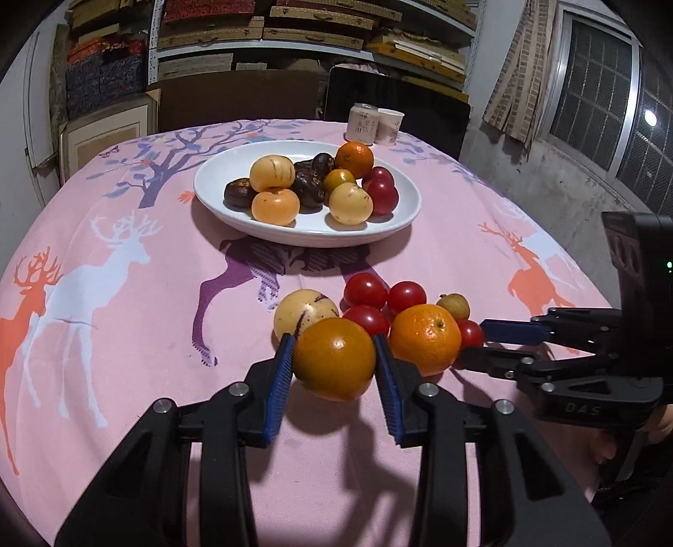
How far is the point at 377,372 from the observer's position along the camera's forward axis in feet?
0.340

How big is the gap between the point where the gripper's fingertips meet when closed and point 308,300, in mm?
28

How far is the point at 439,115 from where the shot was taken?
4.274 ft

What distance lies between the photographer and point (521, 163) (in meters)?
1.149

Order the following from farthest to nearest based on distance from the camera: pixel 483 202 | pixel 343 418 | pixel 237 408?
pixel 483 202 > pixel 343 418 > pixel 237 408

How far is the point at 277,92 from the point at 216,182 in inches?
45.72

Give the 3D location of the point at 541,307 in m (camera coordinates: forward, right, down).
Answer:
(0.225, 0.242, 0.035)

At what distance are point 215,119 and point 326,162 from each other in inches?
45.37

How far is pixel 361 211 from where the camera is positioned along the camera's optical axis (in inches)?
9.19

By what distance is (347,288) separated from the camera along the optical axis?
181mm

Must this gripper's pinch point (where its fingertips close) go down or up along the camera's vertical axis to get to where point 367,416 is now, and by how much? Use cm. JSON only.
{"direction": "down", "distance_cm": 4.6}

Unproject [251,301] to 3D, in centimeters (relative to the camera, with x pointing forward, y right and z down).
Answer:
(18.0, -5.9, 1.7)

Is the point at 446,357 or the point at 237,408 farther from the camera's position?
the point at 446,357

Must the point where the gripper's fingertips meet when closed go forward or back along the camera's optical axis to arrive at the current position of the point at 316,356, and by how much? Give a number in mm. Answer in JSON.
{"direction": "back", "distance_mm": 29}

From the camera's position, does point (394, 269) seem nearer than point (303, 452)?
No

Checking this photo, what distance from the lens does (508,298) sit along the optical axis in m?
0.221

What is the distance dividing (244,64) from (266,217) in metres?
1.317

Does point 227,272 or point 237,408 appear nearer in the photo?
point 237,408

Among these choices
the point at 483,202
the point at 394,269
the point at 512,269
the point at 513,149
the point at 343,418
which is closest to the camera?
the point at 343,418

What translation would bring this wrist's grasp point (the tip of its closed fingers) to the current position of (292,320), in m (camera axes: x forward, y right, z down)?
(0.003, -0.021, -0.012)

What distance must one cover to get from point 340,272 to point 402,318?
0.261 feet

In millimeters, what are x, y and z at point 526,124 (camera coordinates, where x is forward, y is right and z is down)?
(926, 1061, -835)

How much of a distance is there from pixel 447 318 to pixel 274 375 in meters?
0.111

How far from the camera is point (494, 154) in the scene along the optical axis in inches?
52.19

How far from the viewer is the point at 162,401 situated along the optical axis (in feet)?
0.212

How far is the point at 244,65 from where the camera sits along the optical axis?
93.2 centimetres

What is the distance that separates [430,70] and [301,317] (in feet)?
5.628
